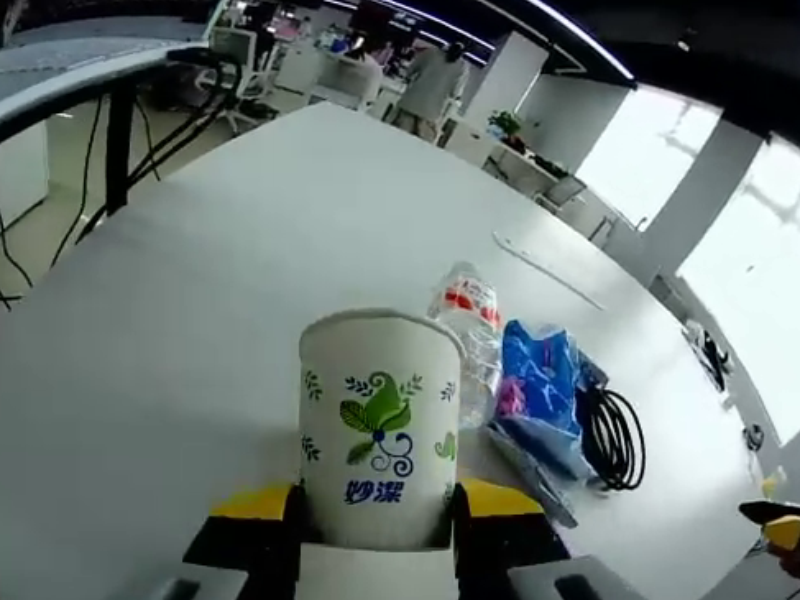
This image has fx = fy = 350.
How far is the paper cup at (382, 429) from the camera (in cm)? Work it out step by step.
Real size ≈ 5.2 cm
Edges: (301, 429), (457, 429)
Apparent size = 457 − 301 = 156 px
Distance = focal length × real size / apparent size = 350 × 5.2 / 156 = 11.7 cm
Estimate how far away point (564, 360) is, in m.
0.278
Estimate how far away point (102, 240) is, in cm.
21.2
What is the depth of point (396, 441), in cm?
9.7
